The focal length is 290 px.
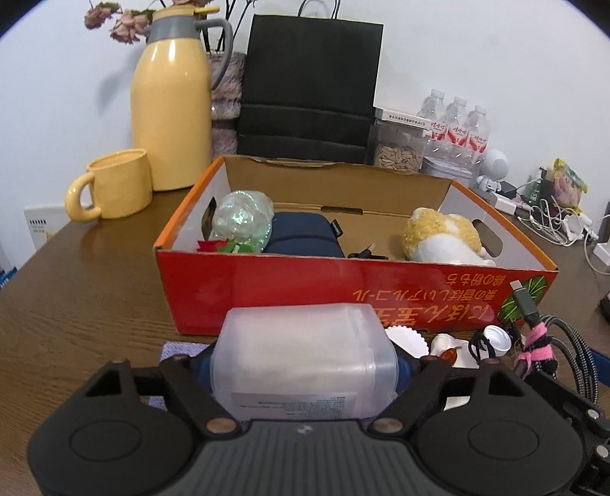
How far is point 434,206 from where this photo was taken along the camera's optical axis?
386 mm

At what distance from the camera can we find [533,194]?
59.7 centimetres

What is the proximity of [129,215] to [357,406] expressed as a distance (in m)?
0.369

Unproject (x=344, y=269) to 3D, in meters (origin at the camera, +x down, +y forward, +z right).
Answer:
(-0.003, 0.158, 0.022)

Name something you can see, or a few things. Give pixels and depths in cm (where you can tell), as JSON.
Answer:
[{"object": "purple cloth", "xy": [179, 349]}, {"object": "translucent plastic container", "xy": [303, 361], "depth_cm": 11.4}, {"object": "clear crinkled wrap", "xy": [242, 221]}, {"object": "navy pouch", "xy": [301, 239], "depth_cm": 24.8}, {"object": "red cardboard box", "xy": [343, 294], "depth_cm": 17.0}, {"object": "black paper bag", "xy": [311, 84], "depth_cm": 44.5}]

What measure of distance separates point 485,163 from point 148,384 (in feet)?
2.508

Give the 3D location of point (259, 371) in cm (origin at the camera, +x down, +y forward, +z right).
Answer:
(3.8, 10.9, -1.8)

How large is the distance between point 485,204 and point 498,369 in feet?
0.967

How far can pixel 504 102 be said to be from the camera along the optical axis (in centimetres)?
49.8

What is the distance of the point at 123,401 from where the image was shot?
60 millimetres

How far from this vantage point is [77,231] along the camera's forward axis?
0.953 ft

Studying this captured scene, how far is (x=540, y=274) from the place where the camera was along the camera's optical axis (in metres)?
0.181

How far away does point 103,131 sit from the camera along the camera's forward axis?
0.565 metres

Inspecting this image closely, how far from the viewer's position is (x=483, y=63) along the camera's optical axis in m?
0.446

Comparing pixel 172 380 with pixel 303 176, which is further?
pixel 303 176

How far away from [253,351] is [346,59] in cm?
52.9

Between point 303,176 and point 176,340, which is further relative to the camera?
point 303,176

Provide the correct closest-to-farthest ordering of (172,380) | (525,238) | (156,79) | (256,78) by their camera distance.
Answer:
(172,380)
(525,238)
(156,79)
(256,78)
